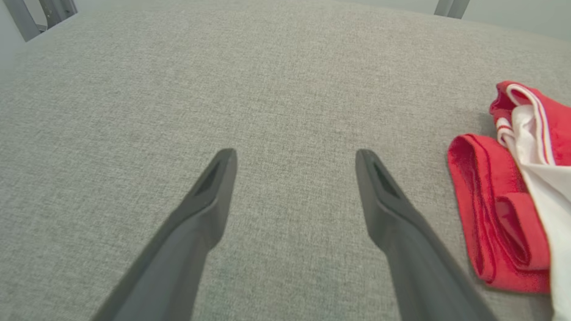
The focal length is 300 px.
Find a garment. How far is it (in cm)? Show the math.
Pixel: (499, 220)
Opposite edges: (483, 136), (517, 291)
Apparent size = sqrt((517 - 483)^2 + (291 - 136)^2) = 159 px
True size: about 8.5 cm
Depth = focal length * true size / apparent size = 300 * 8.5 / 159 = 16.0 cm
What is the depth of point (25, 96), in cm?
21.9
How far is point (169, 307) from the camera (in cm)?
6.3
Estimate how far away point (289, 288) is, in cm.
14.0
